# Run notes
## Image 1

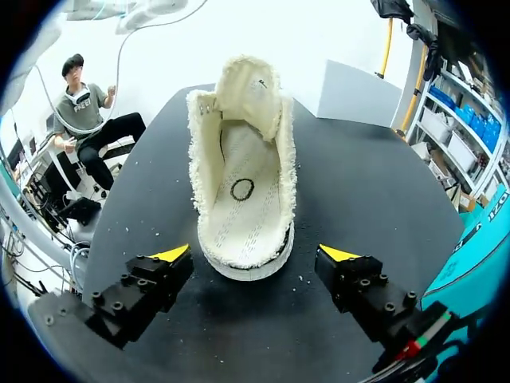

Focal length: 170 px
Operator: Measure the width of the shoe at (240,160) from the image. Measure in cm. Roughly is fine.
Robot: 8
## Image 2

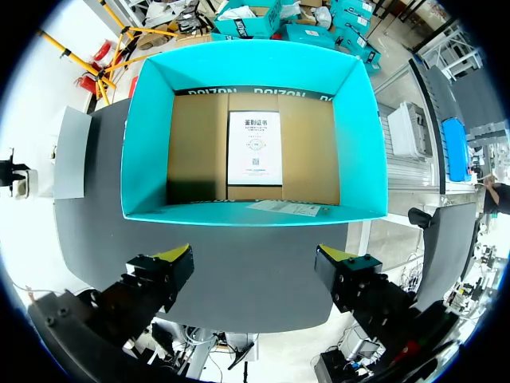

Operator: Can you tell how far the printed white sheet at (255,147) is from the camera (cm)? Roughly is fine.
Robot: 35
